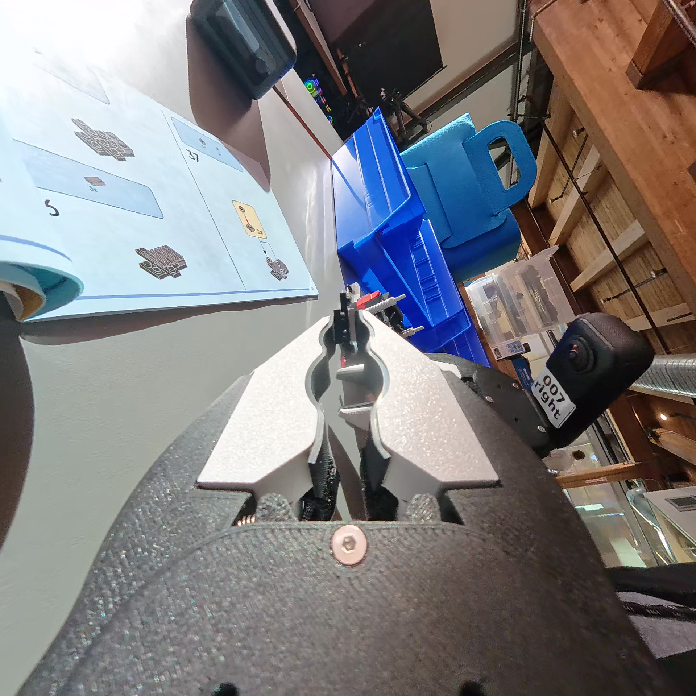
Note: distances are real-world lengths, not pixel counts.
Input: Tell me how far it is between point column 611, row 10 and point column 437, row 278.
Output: 497.8 centimeters
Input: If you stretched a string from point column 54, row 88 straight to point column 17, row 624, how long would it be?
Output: 18.4 centimeters
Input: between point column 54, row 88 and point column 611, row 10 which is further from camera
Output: point column 611, row 10
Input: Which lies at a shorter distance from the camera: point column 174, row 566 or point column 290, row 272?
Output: point column 174, row 566
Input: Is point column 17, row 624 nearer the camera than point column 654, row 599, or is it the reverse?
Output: point column 17, row 624
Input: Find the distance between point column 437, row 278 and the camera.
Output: 50.1 centimeters
